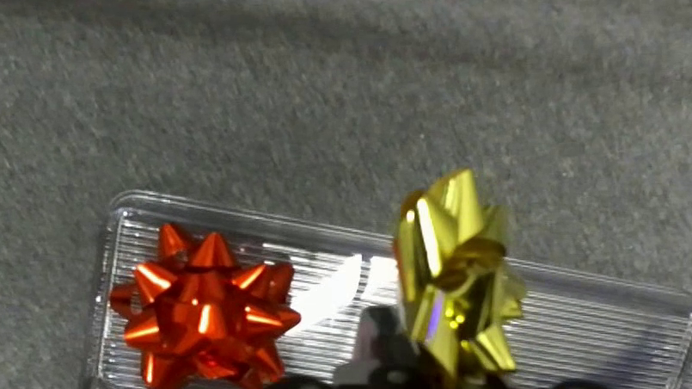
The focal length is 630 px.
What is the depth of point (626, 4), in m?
0.245
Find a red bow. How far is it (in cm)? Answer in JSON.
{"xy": [205, 316], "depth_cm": 22.2}
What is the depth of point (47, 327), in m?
0.251
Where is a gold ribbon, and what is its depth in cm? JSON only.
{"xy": [457, 262], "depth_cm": 13.4}
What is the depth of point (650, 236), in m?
0.271
